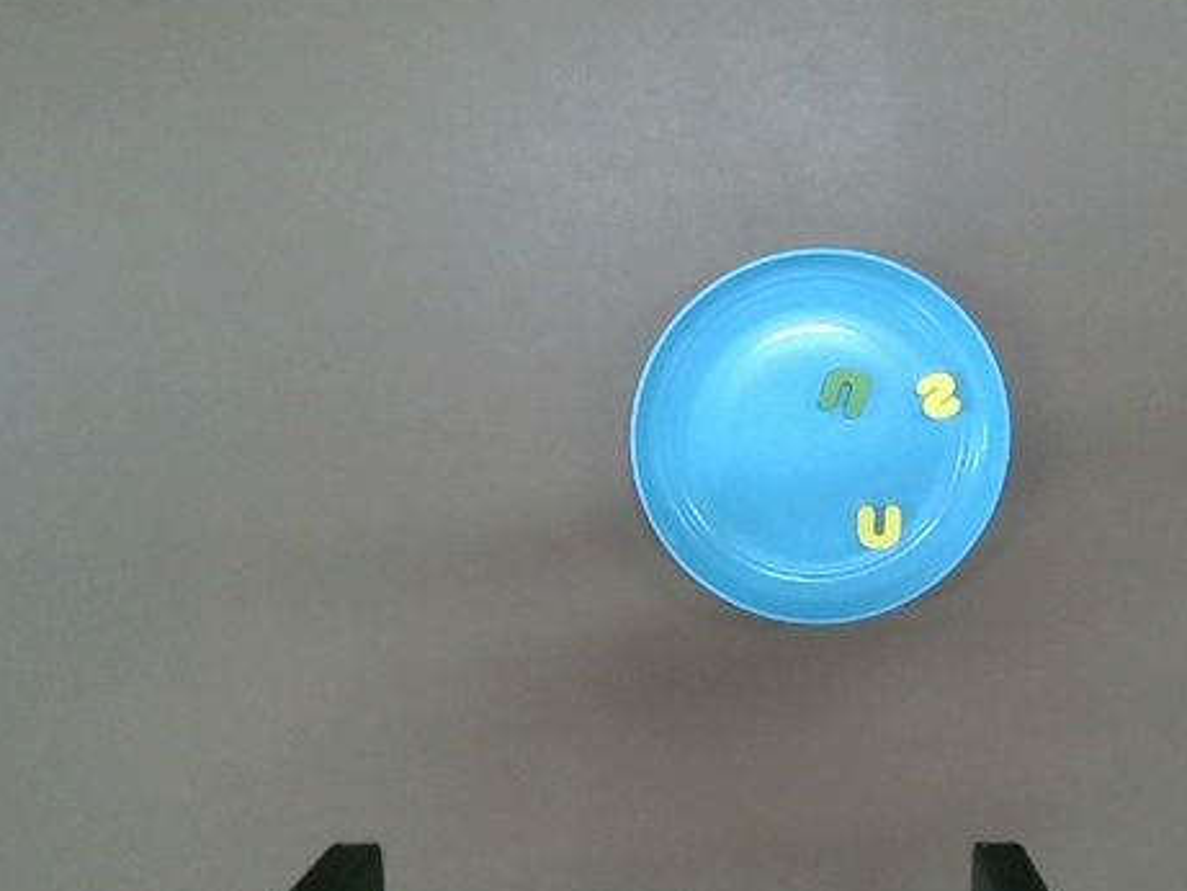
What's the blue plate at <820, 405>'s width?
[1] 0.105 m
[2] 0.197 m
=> 2
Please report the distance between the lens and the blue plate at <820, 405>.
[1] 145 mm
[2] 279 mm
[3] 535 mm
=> 3
